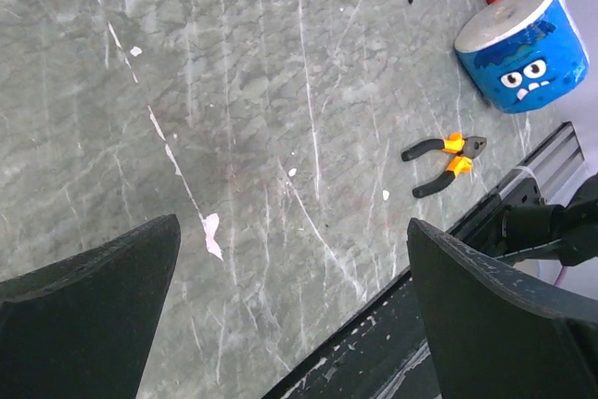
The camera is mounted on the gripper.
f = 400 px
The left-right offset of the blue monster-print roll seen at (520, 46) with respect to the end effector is 8.9 in to the right.
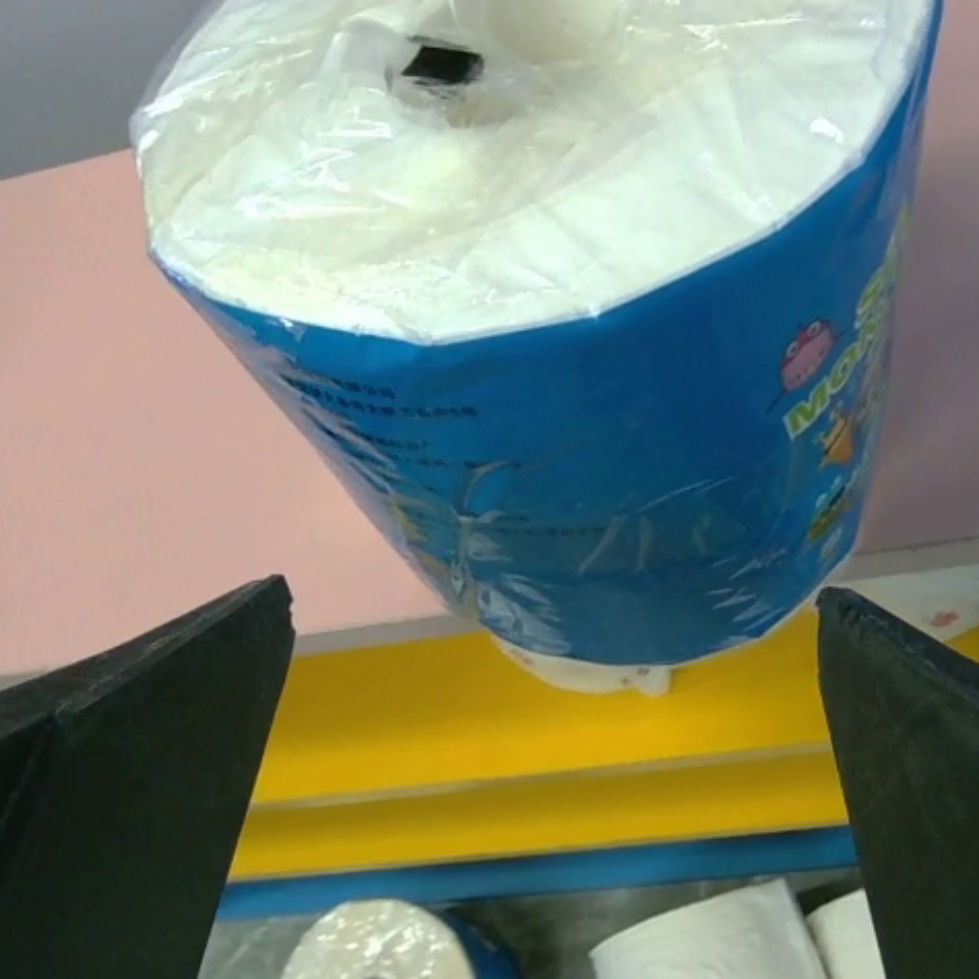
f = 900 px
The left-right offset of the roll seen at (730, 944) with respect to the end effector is 3.0 in to the right.
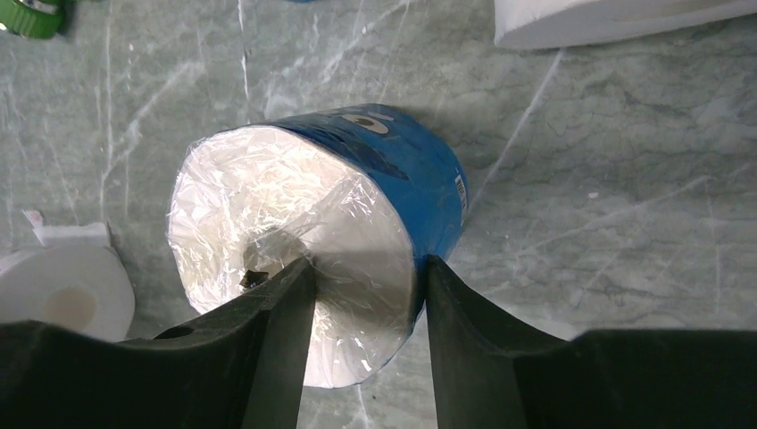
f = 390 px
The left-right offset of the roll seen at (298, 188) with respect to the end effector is 0.9 in to the left.
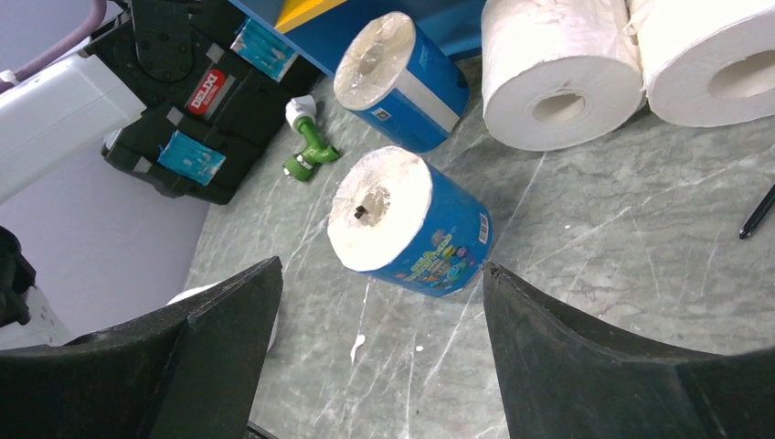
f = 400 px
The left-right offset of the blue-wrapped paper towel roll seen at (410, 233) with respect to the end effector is 0.7 in to the right.
